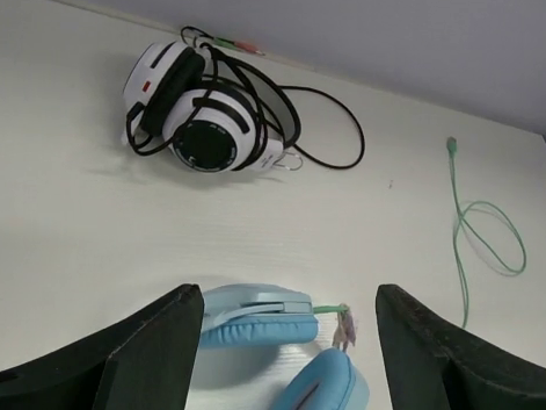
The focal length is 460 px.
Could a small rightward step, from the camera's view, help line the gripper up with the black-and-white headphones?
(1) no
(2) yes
1
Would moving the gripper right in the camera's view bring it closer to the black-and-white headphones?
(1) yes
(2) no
2
